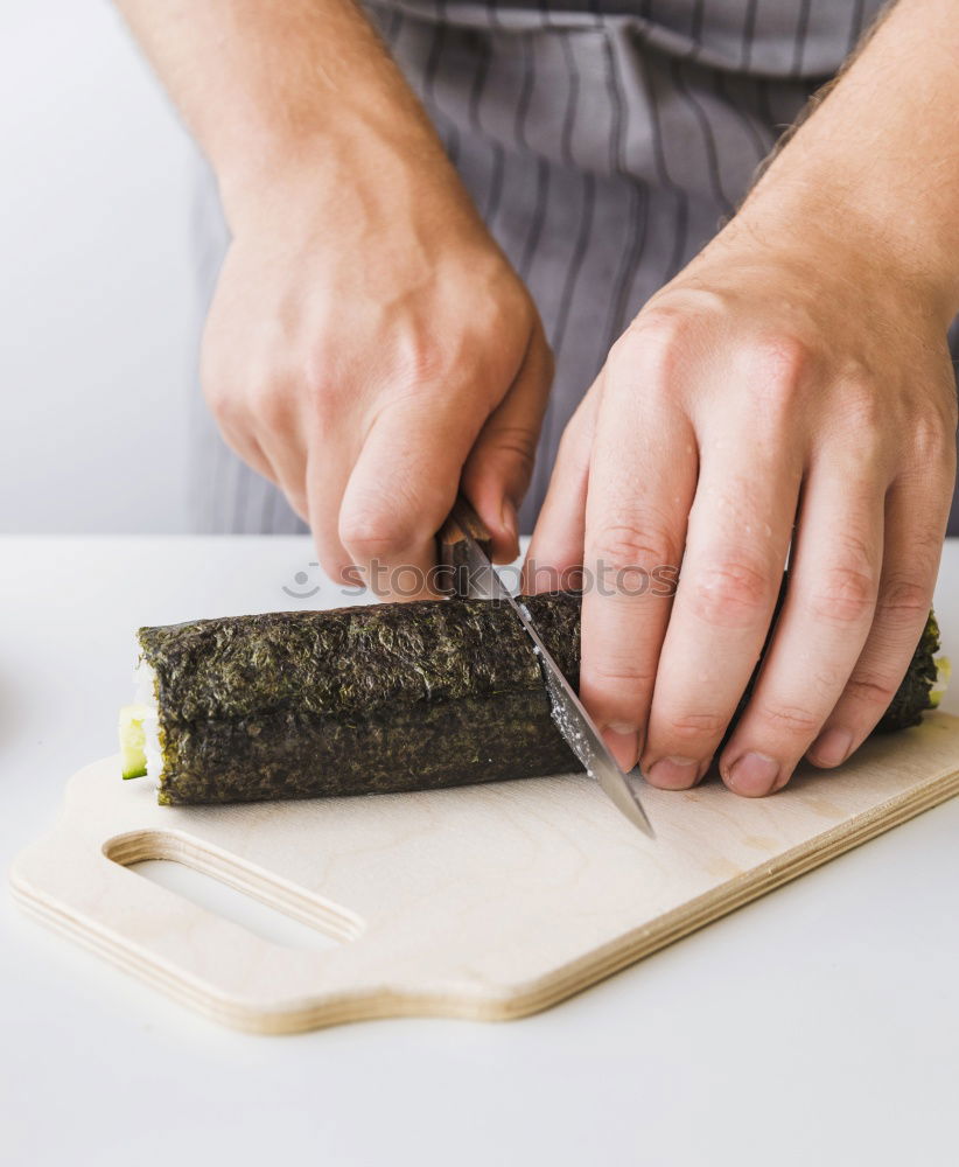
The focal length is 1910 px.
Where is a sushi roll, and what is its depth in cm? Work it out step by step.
Pixel: (371, 703)
Opposite edges: (120, 714), (937, 668)
Size in the image = √((937 - 120)² + (714 - 668)²) = 818 px
Actual size ≈ 19.3 cm
Depth = focal length · actual size / size in the image = 1910 · 19.3 / 818 = 45.1 cm
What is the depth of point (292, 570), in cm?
63.0
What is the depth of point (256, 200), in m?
0.559
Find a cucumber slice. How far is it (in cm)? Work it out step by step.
Pixel: (133, 741)
Opposite edges: (132, 705), (133, 777)
Size in the image = √((133 - 132)² + (777 - 705)²) = 72 px
Actual size ≈ 1.7 cm
Depth = focal length · actual size / size in the image = 1910 · 1.7 / 72 = 45.1 cm
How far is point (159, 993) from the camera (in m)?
0.385
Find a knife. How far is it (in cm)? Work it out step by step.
Pixel: (561, 693)
Opposite edges: (449, 514), (652, 838)
Size in the image = √((652 - 449)² + (838 - 514)²) = 382 px
Actual size ≈ 9.2 cm
Depth = focal length · actual size / size in the image = 1910 · 9.2 / 382 = 46.0 cm
